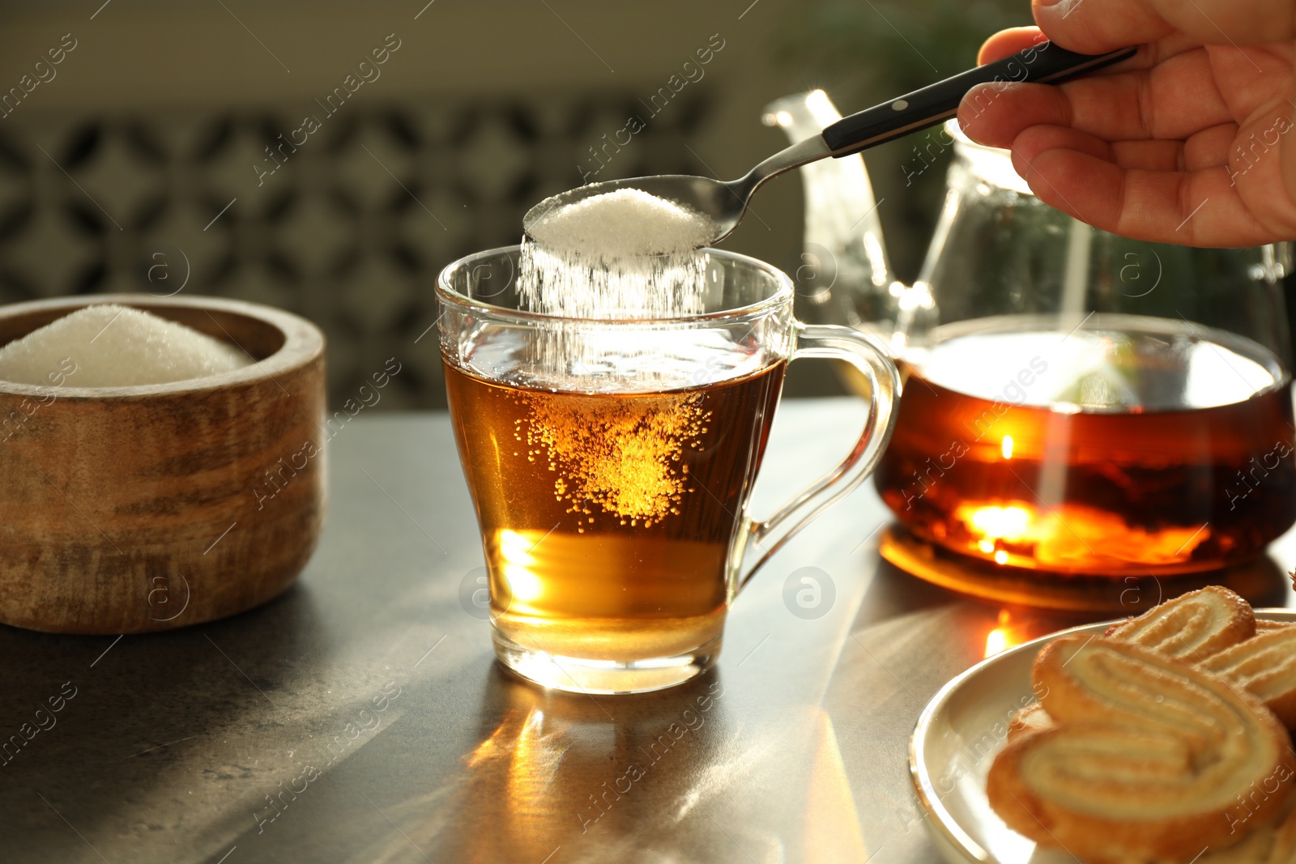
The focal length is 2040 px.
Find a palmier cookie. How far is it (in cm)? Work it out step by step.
Location: (1191, 624)
Edges: (1108, 636), (1255, 615)
Size in the image = sqrt((1255 - 1108)^2 + (636 - 615)^2) = 148 px
Physical size: about 3.1 cm
Distance from the camera = focal length * physical size / size in the image = 2040 * 3.1 / 148 = 42.7 cm
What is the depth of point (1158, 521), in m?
0.492
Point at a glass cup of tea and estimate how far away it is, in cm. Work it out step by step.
Location: (632, 464)
Edges: (538, 682), (721, 254)
Size in the image = sqrt((721 - 538)^2 + (682 - 254)^2) = 465 px
Physical size: about 10.4 cm
Distance from the camera = focal length * physical size / size in the image = 2040 * 10.4 / 465 = 45.6 cm
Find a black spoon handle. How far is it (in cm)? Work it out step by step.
Location: (952, 93)
Edges: (826, 140), (1137, 49)
Size in the image = sqrt((1137 - 826)^2 + (140 - 49)^2) = 324 px
Physical size: about 7.5 cm
Distance from the camera = focal length * physical size / size in the image = 2040 * 7.5 / 324 = 47.2 cm
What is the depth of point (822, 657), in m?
0.487
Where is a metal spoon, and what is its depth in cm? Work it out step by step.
Location: (844, 135)
Edges: (528, 233), (1134, 52)
Size in the image = sqrt((1134 - 528)^2 + (233 - 52)^2) = 632 px
Physical size: about 14.8 cm
Distance from the camera = focal length * physical size / size in the image = 2040 * 14.8 / 632 = 47.8 cm
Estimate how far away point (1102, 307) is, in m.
0.526
